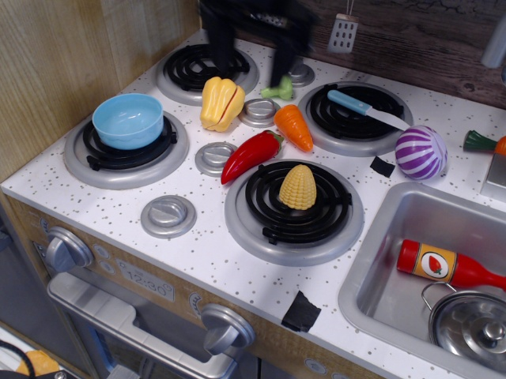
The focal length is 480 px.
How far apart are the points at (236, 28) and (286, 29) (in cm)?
4.1
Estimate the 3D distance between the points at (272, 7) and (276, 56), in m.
0.04
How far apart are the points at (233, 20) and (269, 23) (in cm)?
2.9
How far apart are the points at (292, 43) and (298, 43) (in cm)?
1.0
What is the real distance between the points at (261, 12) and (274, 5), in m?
0.01
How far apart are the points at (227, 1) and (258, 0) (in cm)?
4.1
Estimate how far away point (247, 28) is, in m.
0.39
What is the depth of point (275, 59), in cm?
38.2
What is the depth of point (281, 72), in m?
0.39
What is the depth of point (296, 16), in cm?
36.0
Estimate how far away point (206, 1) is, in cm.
39.0
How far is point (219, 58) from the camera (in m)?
0.41
